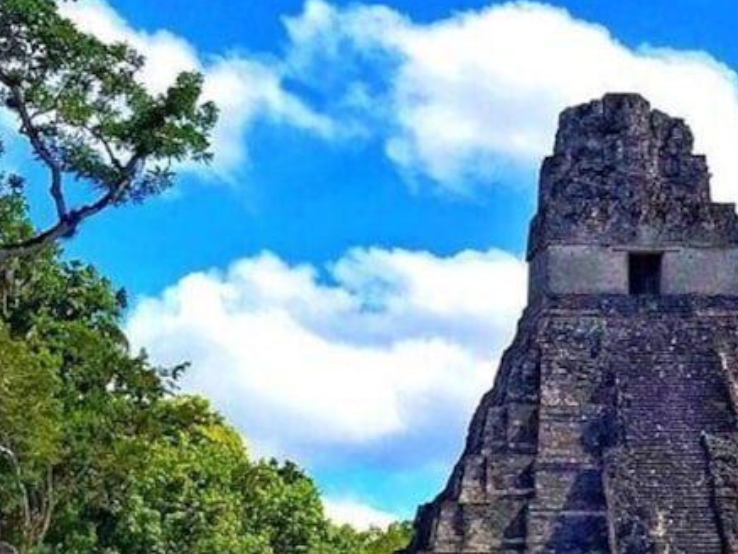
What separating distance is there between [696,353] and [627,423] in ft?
5.78

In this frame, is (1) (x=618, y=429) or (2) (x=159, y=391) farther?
(2) (x=159, y=391)

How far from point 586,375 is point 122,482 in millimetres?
6893

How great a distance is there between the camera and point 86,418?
72.4 ft

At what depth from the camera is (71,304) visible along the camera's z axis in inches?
1134

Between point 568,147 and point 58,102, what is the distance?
9.78 meters

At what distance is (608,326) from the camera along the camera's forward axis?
21.8 m

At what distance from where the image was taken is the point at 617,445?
2057 cm

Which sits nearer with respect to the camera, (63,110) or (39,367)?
(63,110)

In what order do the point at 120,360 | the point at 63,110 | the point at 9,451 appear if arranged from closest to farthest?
the point at 63,110 < the point at 9,451 < the point at 120,360

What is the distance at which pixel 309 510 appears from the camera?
27.5m

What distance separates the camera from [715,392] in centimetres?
2154

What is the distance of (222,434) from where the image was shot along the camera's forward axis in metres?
36.4

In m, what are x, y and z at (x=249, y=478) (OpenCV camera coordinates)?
(-2.14, 3.60, 28.19)

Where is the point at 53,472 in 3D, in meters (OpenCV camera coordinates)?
(-4.45, 2.75, 22.23)

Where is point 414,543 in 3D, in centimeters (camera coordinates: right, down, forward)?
(62, 363, 2163)

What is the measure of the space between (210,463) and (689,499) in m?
9.39

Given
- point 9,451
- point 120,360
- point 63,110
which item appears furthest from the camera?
point 120,360

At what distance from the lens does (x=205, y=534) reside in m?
24.5

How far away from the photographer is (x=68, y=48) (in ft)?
46.8

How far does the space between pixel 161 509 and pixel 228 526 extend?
3.61 feet

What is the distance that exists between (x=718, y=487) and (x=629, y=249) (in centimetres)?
363
